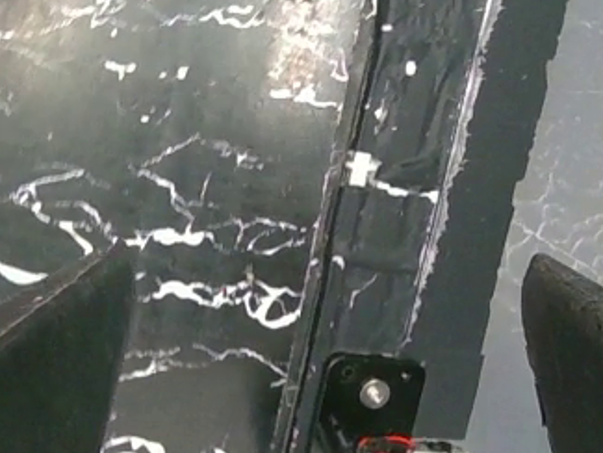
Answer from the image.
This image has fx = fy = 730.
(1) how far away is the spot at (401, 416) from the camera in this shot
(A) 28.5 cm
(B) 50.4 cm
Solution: (B)
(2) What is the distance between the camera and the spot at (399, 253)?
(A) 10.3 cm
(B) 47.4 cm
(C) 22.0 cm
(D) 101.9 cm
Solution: (B)
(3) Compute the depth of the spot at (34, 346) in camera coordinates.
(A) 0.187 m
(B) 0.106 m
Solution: (B)
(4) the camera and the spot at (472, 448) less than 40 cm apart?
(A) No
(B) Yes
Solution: (A)
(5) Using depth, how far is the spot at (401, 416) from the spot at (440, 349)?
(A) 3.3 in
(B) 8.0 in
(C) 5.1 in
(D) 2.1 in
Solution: (D)
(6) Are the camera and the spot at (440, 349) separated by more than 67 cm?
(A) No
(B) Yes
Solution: (A)
